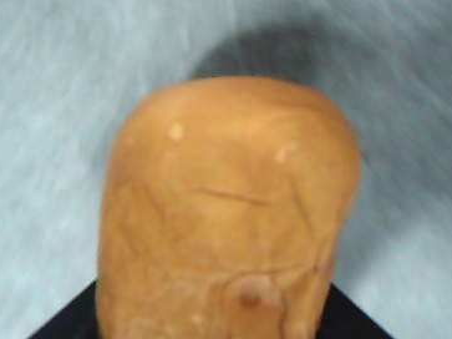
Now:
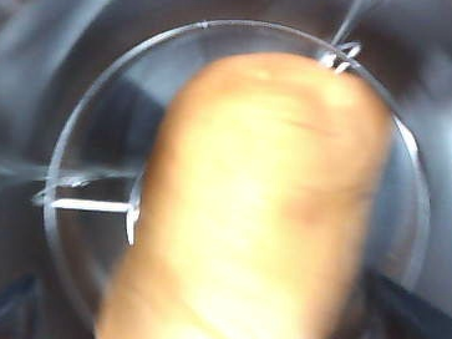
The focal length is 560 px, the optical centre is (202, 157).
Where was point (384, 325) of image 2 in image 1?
on the gripper
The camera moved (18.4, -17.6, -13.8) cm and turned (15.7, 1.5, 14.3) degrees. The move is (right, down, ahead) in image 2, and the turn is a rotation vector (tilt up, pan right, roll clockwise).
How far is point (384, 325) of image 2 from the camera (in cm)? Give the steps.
In image 1: it moves with the camera, so can't triangulate
Depth by eye ≈ 11.0 cm
